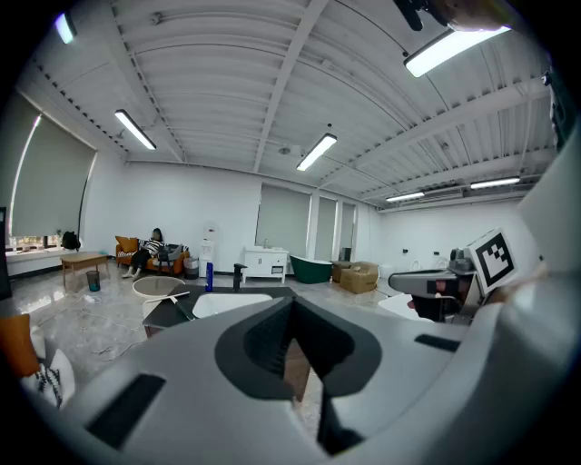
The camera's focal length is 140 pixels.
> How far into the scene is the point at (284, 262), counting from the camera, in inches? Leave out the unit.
124.9
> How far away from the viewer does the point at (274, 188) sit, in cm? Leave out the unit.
366.4
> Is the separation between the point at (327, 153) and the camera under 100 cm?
no
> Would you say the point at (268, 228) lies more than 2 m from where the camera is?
yes
